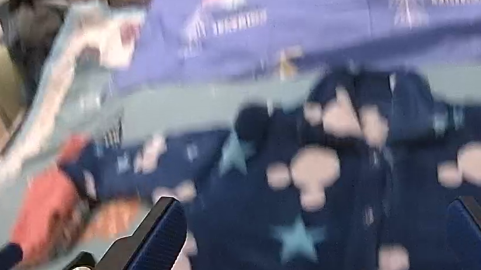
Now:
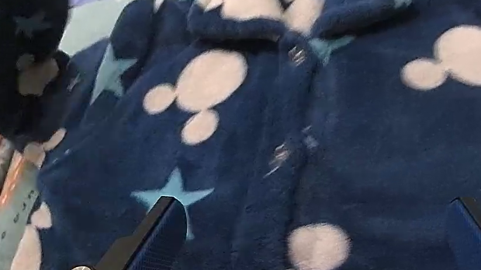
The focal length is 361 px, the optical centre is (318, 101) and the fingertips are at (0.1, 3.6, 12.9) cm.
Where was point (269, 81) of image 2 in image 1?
[357, 172]
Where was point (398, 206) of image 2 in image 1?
[434, 246]
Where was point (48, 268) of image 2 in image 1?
out of view
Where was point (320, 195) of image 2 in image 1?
[392, 240]
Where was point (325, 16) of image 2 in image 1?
[391, 137]
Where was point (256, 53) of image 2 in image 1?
[346, 155]
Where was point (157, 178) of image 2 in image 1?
[286, 228]
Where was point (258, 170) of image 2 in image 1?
[356, 225]
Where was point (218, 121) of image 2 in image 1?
[325, 196]
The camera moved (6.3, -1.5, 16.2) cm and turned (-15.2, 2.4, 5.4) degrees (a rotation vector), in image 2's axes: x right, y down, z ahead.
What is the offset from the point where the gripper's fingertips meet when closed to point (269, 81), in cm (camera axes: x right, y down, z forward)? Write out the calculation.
Same point in image 1: (357, 172)
Lens distortion: small
With the camera's turn undone = (357, 172) rotated by (15.2, -2.4, -5.4) degrees = (343, 72)
Parallax in x = 343 - 269 = 74 px
Pixels from centre = 343 - 318 = 25 px
Depth = (focal length * move right - pixels from centre * move ahead) / parallax = (361 * 6.3 - 25 * 16.2) / 74 = (2274.3 - 405) / 74 = 1869.3 / 74 = 25.3 cm
Right of the camera = (x - centre x) * depth / focal length = (269 - 318) * 25.3 / 361 = -3.4 cm
Down from the camera = (y - centre y) * depth / focal length = (81 - 101) * 25.3 / 361 = -1.4 cm
From the fingertips = (right, down, depth) - fingertips = (-3.4, -1.4, 25.3) - (0.1, 3.6, 12.9) = (-3.5, -5.0, 12.4) cm
If I closed now, would that point be between the fingertips? no
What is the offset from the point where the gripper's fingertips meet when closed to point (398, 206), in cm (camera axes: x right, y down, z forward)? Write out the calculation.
Same point in image 1: (434, 246)
Lens distortion: too large to triangulate
Depth by eye ~ 17.4 cm
Right of the camera ~ 4.0 cm
Down from the camera ~ 5.3 cm
From the fingertips = (right, down, depth) - fingertips = (4.0, 5.3, 17.4) - (0.1, 3.6, 12.9) = (3.9, 1.7, 4.5) cm
If I closed now, would that point be between the fingertips? no
